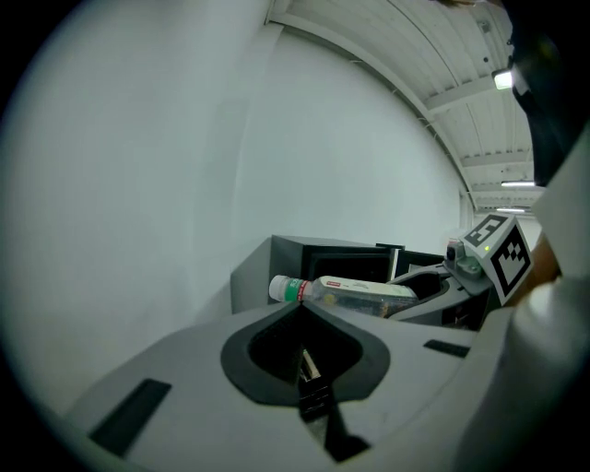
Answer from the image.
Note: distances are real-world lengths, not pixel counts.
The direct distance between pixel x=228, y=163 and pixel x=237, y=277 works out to 19.5 inches.
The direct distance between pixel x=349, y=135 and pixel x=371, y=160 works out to 9.4 inches.
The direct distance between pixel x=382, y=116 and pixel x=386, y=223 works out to 38.3 inches.
